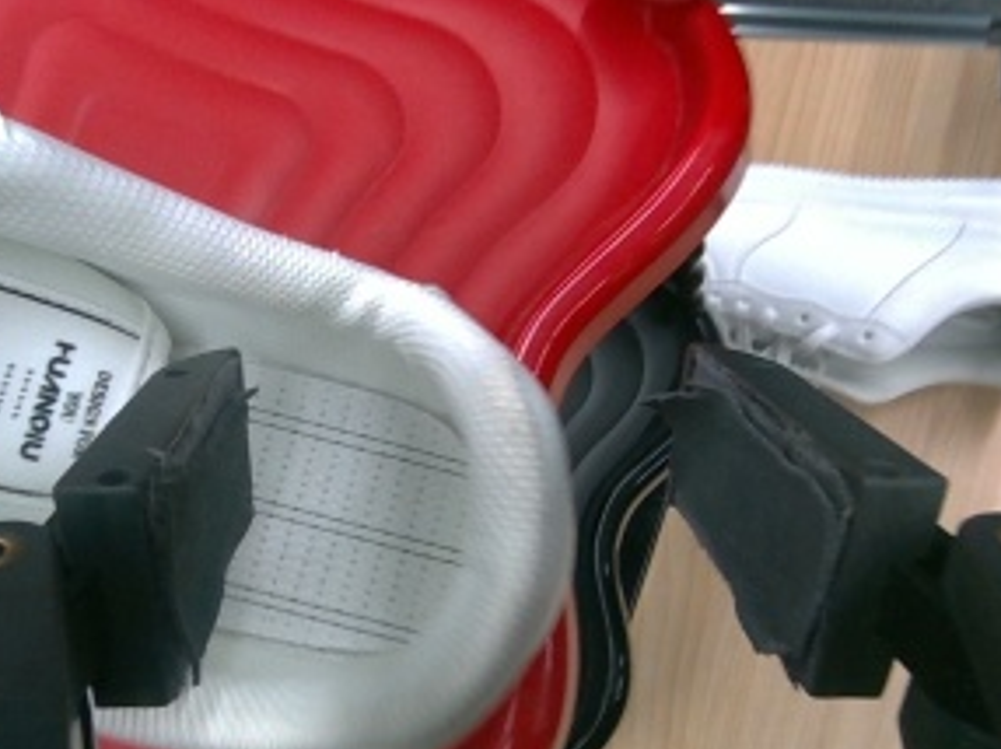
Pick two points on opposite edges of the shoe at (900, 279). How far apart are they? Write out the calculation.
Real size ~ 11.6 cm
Edge pixels: (894, 395), (907, 179)
Size in the image = sqrt((907 - 894)**2 + (395 - 179)**2) = 216 px
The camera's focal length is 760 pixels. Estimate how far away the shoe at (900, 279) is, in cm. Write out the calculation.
Depth = focal length * real size / size in the image = 760 * 11.6 / 216 = 40.8 cm
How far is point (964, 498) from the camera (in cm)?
42.8
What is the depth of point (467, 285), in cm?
20.9
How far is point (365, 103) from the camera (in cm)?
21.4
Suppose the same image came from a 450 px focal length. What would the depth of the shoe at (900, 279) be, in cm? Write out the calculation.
Depth = focal length * real size / size in the image = 450 * 11.6 / 216 = 24.2 cm
